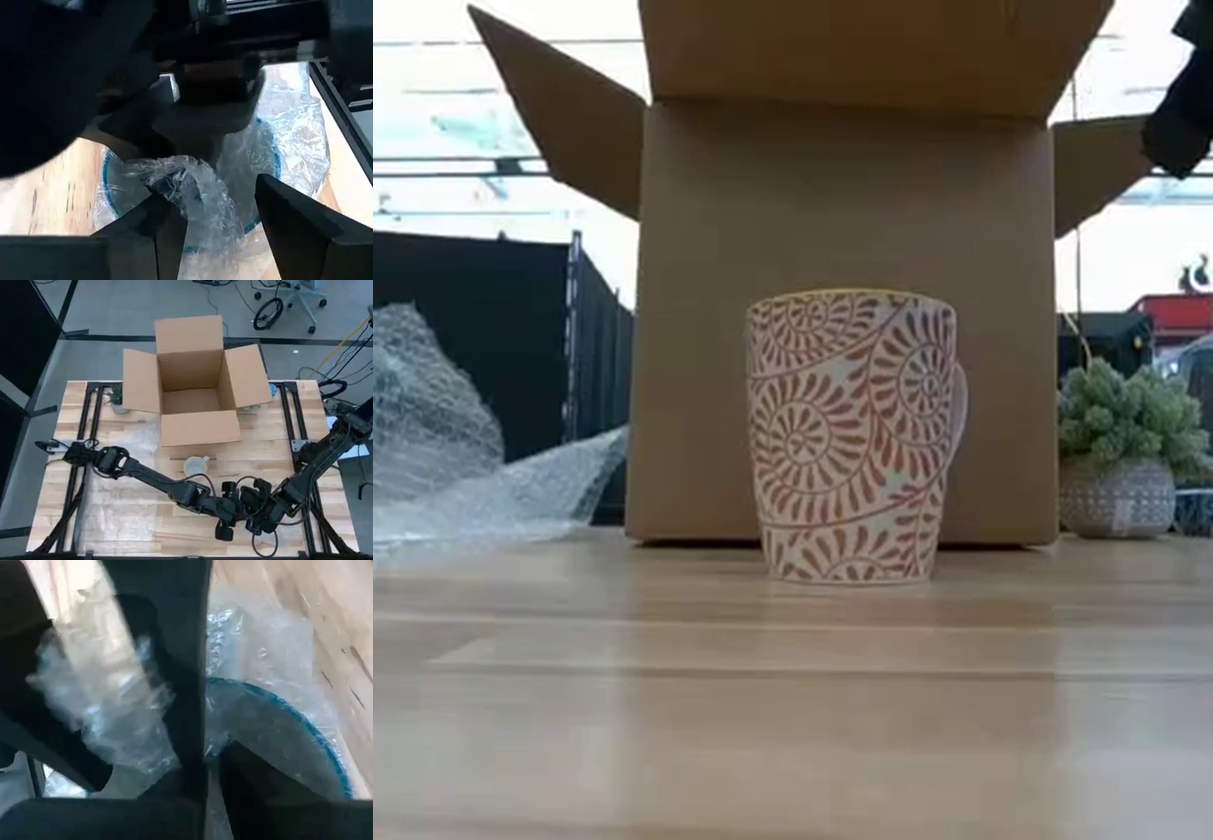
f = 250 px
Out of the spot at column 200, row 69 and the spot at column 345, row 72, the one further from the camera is the spot at column 200, row 69.
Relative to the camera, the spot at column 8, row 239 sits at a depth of 3.6 cm.
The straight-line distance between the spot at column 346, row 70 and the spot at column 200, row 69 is 4.1 cm.
